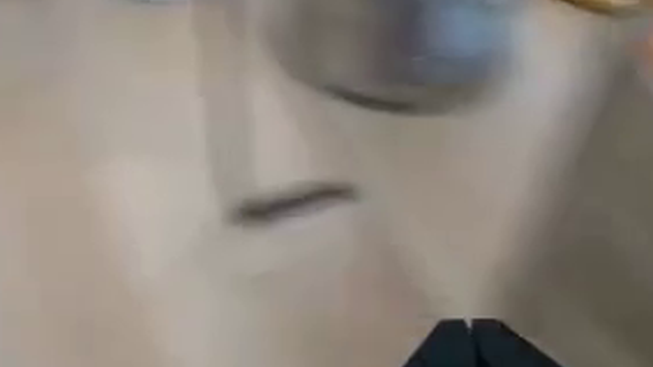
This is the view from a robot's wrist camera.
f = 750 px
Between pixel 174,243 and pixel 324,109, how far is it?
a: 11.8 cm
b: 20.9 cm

a

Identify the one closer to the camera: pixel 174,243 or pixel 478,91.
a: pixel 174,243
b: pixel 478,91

a

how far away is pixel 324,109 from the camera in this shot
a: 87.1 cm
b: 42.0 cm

b

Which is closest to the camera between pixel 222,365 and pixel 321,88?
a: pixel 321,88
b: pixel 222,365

b

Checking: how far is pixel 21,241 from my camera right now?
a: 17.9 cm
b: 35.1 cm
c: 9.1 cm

b

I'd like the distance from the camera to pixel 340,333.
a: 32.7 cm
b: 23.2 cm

a

